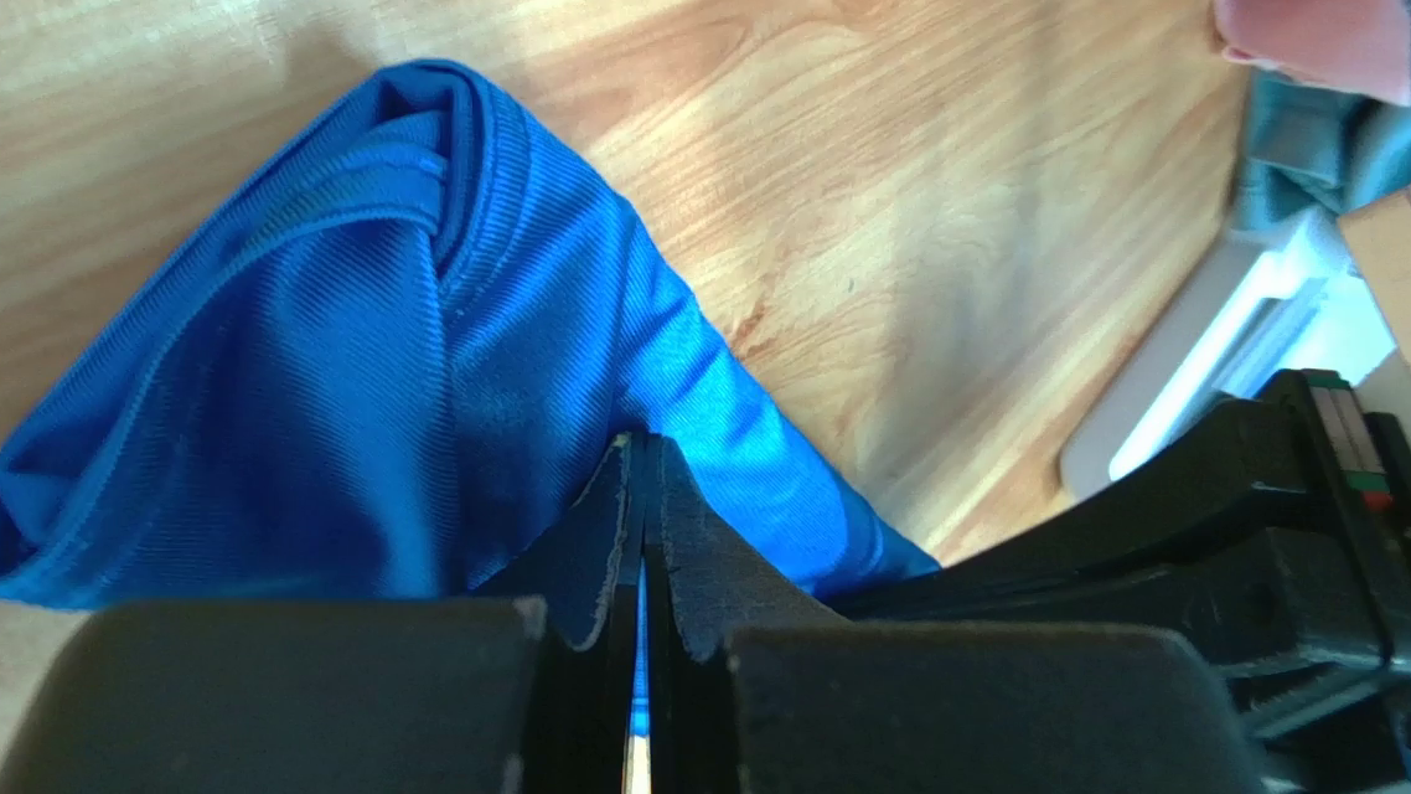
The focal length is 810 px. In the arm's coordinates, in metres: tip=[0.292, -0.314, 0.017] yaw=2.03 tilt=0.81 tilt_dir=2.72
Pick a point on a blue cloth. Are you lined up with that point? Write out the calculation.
Blue cloth: at (1333, 144)
Spot straight below the gripper: (612, 437)
Offset right in the image ~ 0.330 m
Offset up in the image ~ 0.032 m
Image right, in the arm's axes = (cos(yaw), sin(yaw)) = (cos(2.03), sin(2.03)) = (-0.443, 0.896)
Image up, in the arm's axes = (-sin(yaw), cos(yaw)) = (-0.896, -0.443)
Move = offset right * image right + offset up * image up = 0.330 * (-0.443, 0.896) + 0.032 * (-0.896, -0.443) = (-0.175, 0.282) m
Target = tip + move = (0.292, -0.314) + (-0.175, 0.282) = (0.117, -0.032) m
Distance to move = sqrt((-0.175)**2 + 0.282**2) = 0.332 m
Lined up (within 0.02 m)? 0.332 >= 0.02, so no
